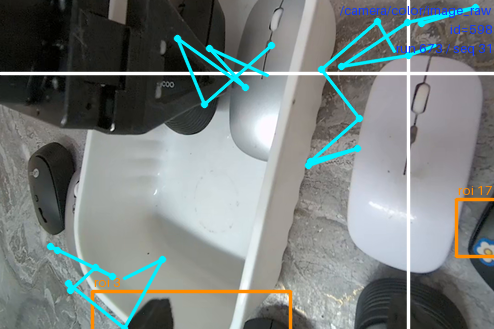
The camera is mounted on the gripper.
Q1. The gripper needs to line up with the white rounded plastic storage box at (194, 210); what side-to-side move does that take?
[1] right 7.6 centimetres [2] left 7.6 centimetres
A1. 2

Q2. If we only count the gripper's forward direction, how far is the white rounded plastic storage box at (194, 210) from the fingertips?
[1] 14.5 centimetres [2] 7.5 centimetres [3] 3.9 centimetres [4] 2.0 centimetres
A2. 1

